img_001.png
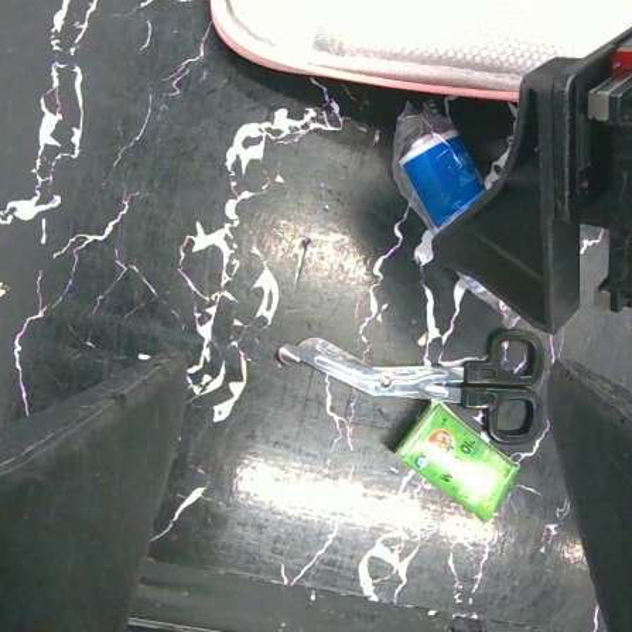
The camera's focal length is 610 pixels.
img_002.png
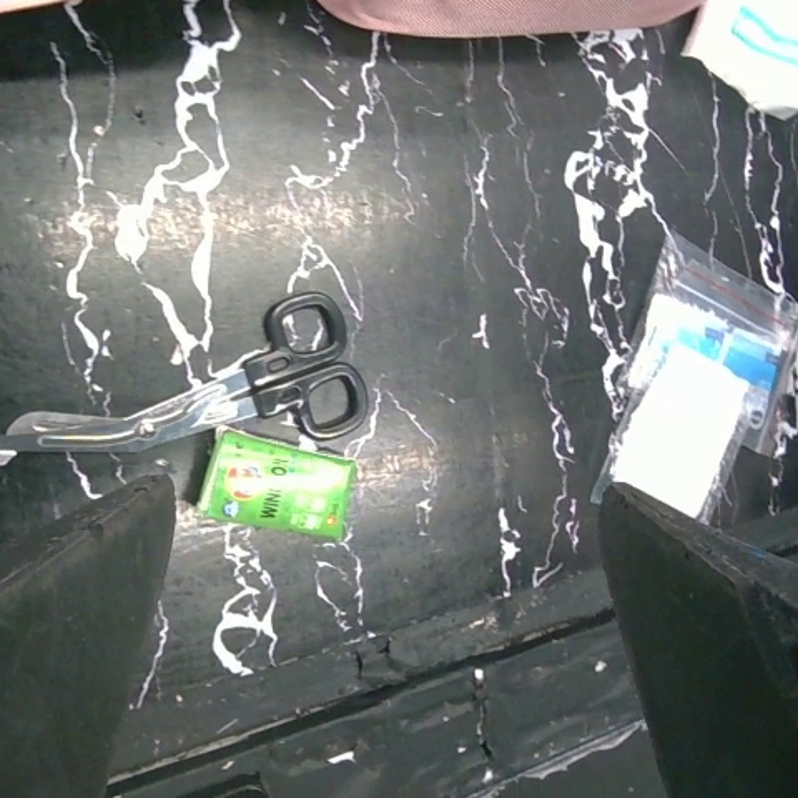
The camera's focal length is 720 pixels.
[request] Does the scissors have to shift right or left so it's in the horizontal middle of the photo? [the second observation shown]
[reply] Right
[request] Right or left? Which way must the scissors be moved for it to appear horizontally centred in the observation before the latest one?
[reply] Left
